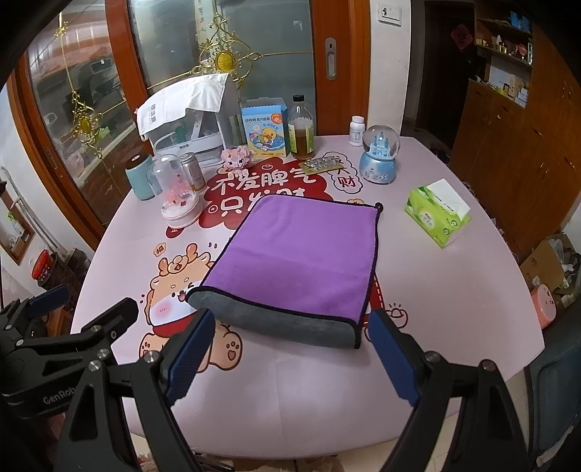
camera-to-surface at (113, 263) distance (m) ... 0.447
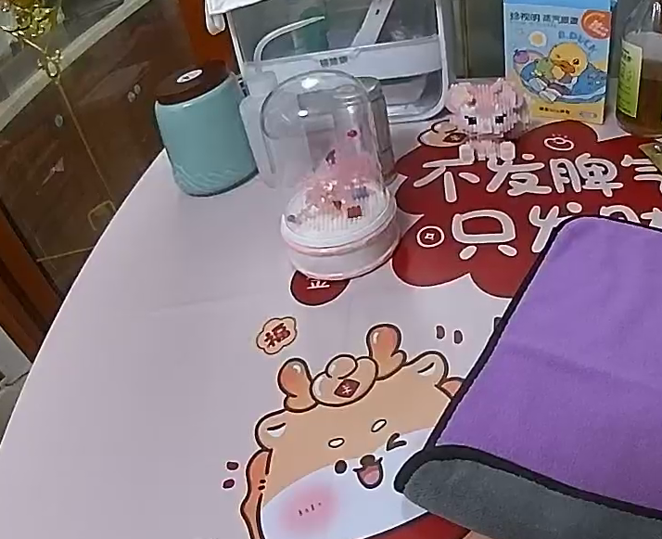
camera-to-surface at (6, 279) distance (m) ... 1.261
